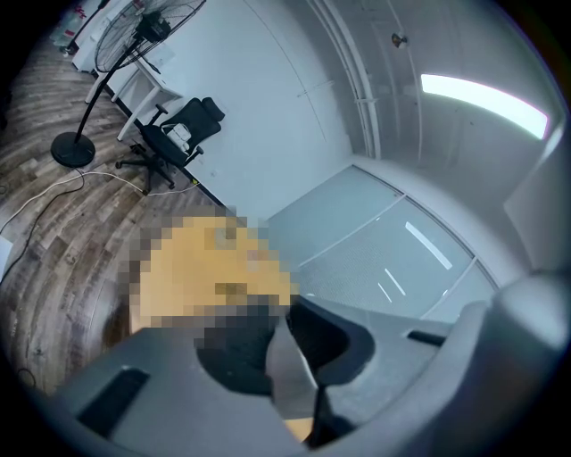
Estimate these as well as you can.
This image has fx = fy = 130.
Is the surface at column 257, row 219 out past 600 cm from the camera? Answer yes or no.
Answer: No.
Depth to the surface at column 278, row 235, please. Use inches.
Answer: 79.8 in.
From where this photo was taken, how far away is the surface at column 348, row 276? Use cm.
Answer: 124.4 cm.
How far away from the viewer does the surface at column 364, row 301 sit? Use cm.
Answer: 104.5 cm.
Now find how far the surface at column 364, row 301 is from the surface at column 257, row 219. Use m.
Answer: 2.021 m.
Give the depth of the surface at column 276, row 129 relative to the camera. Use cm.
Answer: 167.2 cm.
